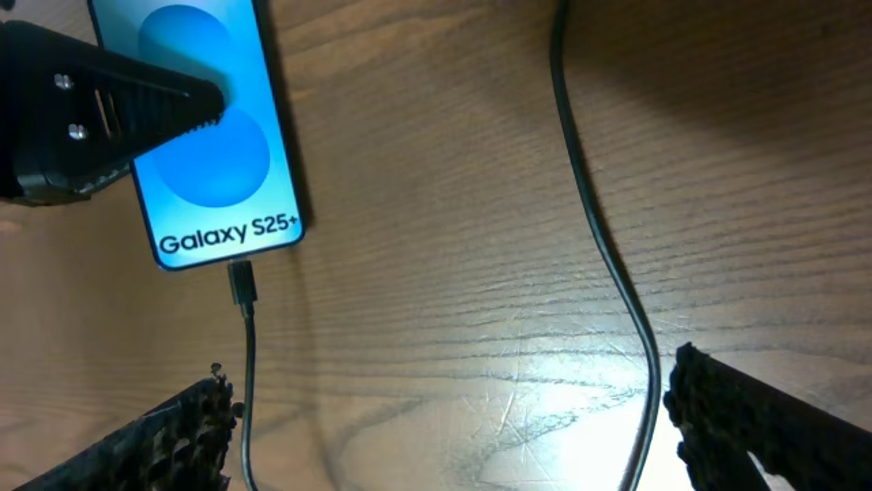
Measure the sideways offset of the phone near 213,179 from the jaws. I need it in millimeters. 116 millimeters to the left
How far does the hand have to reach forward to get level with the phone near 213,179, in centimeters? 15.1 centimeters
